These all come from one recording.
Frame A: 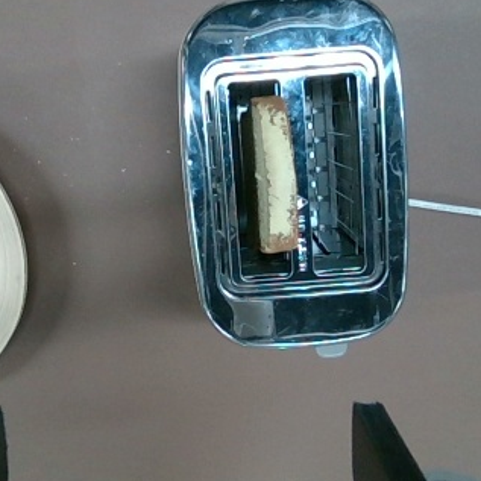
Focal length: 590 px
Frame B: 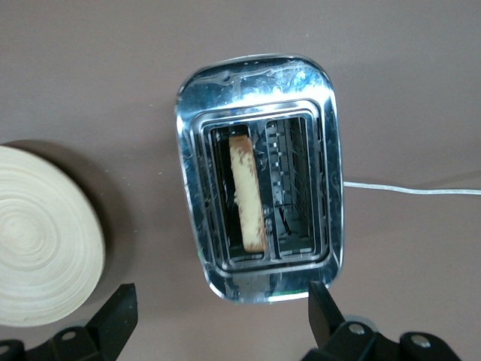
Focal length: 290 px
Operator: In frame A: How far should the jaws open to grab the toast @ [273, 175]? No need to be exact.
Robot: Approx. 1in.
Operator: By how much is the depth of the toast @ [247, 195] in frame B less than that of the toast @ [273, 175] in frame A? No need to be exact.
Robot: 5in.
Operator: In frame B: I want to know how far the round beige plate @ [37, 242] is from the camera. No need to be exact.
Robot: Approx. 19in.
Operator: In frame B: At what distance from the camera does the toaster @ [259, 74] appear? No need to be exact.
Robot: Approx. 10in.
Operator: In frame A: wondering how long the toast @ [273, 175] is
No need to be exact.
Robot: Approx. 4in.
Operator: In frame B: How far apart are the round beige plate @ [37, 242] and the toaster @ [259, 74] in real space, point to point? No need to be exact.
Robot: Approx. 18in.
